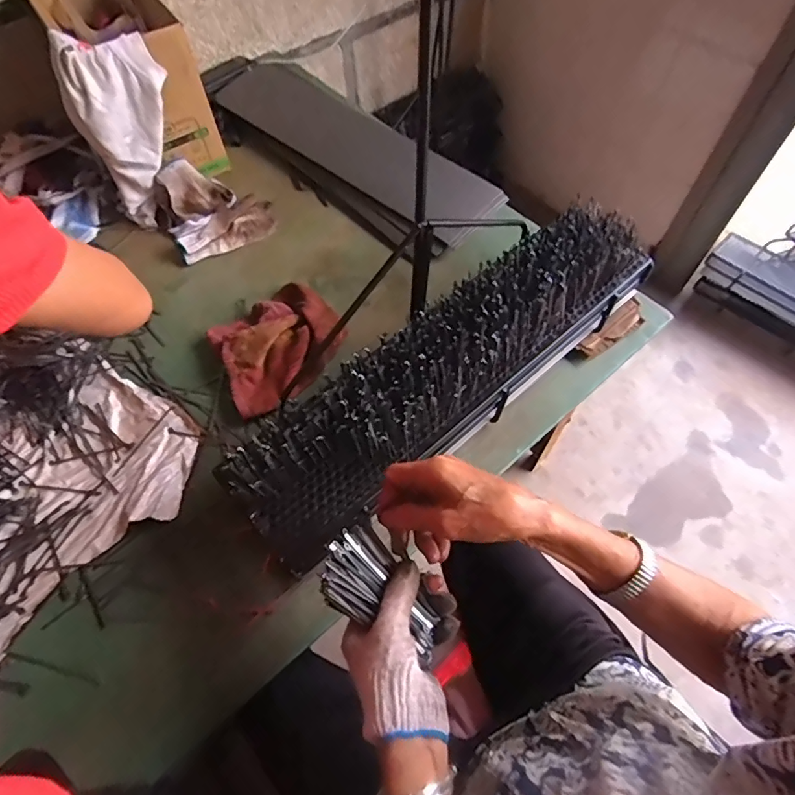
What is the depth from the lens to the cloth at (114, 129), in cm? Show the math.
Edge pixels: (137, 31), (134, 222)
Actual size across the line of sight ≈ 29.8 cm
Size in the image = √((137 − 134)² + (222 − 31)²) = 191 px
Focal length ≈ 490 px
Depth = focal length × actual size / size in the image = 490 × 29.8 / 191 = 76.5 cm
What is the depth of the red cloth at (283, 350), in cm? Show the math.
Edge pixels: (227, 378), (338, 313)
Actual size across the line of sight ≈ 18.0 cm
Size in the image = √((338 − 227)² + (378 − 313)²) = 129 px
Depth = focal length × actual size / size in the image = 490 × 18.0 / 129 = 68.4 cm
